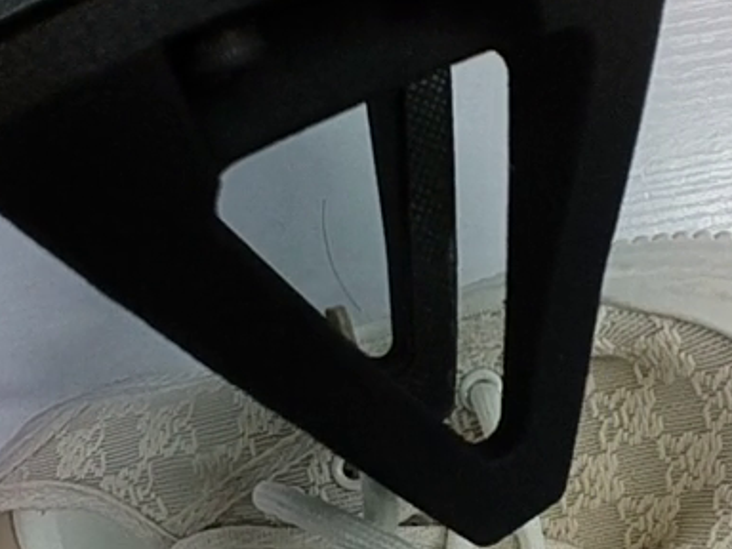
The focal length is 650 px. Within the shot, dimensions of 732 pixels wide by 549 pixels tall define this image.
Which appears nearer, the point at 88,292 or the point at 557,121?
the point at 557,121

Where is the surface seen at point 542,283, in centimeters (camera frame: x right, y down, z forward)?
(1.9, 0.1, 7.0)

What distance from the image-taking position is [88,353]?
22.1cm

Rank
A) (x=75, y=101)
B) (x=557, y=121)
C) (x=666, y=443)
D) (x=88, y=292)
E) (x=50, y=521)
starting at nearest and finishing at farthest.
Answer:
(x=75, y=101)
(x=557, y=121)
(x=666, y=443)
(x=50, y=521)
(x=88, y=292)

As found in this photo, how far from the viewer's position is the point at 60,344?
0.23 meters

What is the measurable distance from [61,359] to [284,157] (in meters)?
0.12

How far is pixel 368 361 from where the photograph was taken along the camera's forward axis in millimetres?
62

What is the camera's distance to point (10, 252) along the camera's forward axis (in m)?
0.24

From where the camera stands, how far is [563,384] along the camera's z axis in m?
0.08

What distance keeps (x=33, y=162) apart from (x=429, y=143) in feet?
0.24

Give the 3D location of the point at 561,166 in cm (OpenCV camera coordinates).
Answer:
(2.0, -1.1, 6.2)

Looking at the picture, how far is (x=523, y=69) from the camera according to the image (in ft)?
0.20

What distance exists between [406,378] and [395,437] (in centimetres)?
4.5

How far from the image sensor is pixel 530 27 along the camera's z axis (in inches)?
2.04

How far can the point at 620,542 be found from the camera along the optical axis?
13.4 cm

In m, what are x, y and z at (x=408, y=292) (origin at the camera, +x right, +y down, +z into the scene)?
(0.007, 0.003, 0.108)

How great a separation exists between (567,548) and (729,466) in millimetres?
38

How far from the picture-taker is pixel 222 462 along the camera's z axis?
0.438 feet

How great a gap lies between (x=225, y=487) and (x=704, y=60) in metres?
0.17

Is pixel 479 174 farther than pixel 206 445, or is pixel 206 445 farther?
pixel 479 174

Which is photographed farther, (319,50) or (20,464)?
(20,464)

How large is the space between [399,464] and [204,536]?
0.236 ft

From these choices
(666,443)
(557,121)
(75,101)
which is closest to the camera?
(75,101)
